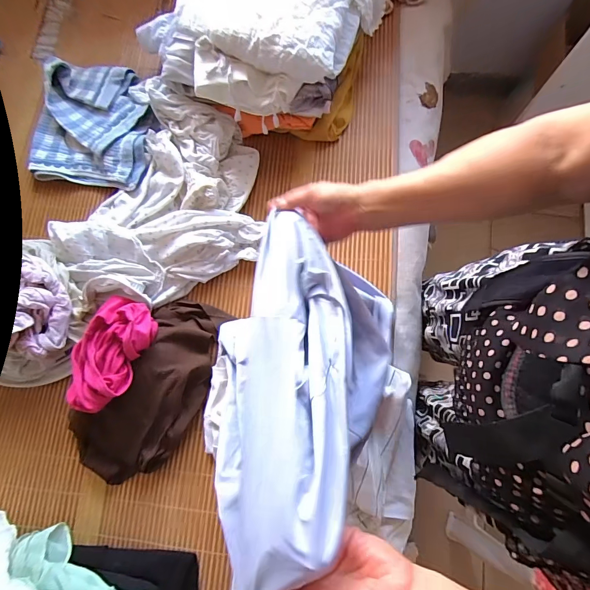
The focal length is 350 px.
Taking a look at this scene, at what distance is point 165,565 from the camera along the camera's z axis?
542 mm

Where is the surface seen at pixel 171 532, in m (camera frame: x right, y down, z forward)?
(-0.199, 0.381, 0.569)

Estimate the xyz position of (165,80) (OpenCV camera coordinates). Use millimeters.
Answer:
(-248, -411, 681)

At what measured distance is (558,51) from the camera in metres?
1.022

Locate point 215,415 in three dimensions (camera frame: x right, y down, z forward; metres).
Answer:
(-0.130, 0.195, 0.576)

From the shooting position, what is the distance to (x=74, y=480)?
23.51 inches

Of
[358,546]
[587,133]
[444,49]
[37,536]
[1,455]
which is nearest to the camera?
[587,133]

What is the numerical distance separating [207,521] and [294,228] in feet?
1.595

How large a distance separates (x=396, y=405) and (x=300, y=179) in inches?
18.08

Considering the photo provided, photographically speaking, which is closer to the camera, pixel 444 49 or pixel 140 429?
pixel 140 429

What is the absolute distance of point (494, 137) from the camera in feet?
1.054

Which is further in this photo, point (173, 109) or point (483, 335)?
point (173, 109)

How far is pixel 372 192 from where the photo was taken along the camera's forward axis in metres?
0.392

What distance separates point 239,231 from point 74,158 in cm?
39.1

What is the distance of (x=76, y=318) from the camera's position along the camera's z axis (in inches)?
23.49

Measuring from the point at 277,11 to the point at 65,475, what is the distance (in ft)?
2.770

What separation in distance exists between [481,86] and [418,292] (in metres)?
0.986

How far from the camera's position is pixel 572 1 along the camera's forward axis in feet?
2.926

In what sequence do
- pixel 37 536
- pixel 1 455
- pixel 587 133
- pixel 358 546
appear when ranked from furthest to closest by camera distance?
pixel 1 455 → pixel 37 536 → pixel 358 546 → pixel 587 133

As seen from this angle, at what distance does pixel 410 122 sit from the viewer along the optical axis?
0.716 m

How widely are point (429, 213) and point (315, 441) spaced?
250 millimetres

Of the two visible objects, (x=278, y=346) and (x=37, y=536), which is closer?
(x=278, y=346)

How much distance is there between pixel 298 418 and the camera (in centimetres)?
32.7
